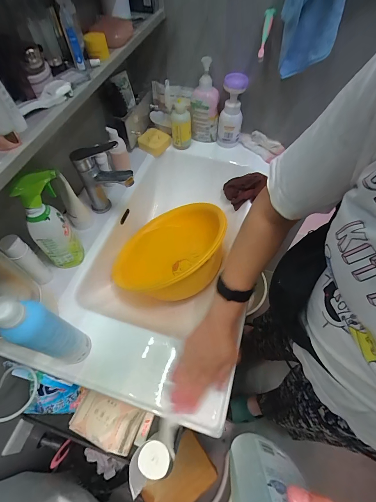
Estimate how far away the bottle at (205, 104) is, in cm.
78.6
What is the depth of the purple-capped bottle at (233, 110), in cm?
78.9
